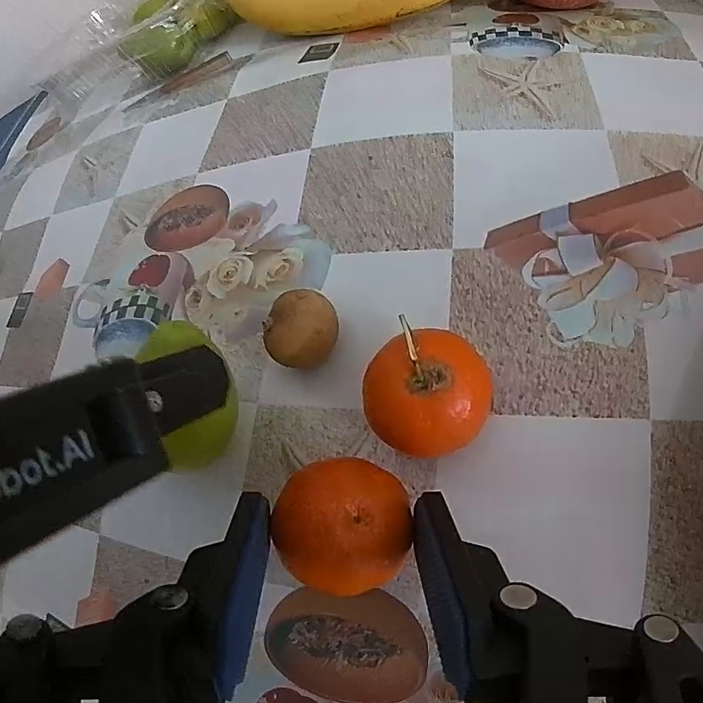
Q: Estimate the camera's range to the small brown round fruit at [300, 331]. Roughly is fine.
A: 15 cm.
